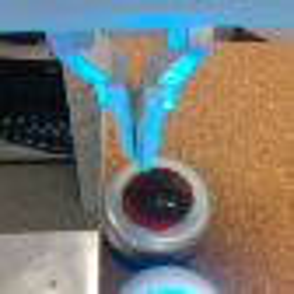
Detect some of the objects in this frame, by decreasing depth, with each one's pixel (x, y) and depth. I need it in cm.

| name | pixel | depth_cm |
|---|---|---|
| black keyboard | [33, 92] | 154.8 |
| gray metal frame | [85, 113] | 113.3 |
| silver round jar | [138, 243] | 20.6 |

